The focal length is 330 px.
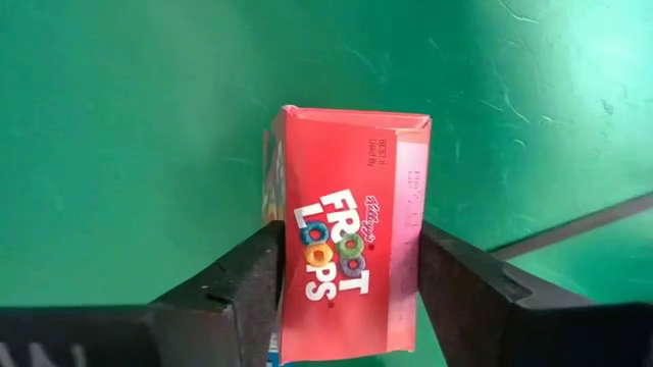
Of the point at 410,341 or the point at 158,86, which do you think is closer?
the point at 410,341

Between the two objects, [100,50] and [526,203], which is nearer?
[100,50]

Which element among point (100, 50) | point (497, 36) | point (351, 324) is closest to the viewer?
point (351, 324)

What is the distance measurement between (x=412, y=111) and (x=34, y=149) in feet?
0.739

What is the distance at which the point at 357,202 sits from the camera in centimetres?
9.0

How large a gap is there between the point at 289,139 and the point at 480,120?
0.595 feet

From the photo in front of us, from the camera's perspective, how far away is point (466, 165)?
0.741 feet

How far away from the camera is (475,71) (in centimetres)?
22.0

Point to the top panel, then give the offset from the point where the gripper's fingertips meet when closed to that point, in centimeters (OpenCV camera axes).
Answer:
(347, 174), offset (-0.4, -2.0, -2.0)

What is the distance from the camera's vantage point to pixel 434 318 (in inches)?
3.54

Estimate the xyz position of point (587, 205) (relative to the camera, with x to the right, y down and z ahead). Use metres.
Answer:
(0.194, 0.018, 0.242)

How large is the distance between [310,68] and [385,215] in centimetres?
13.9

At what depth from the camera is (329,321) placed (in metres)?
0.093

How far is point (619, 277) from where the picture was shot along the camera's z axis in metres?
0.252

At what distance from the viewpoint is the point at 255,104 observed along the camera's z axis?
20.1cm

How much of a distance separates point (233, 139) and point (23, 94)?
0.379 ft

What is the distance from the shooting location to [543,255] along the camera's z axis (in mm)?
240

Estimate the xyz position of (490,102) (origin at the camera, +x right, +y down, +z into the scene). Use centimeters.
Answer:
(11.2, -5.3, 22.4)
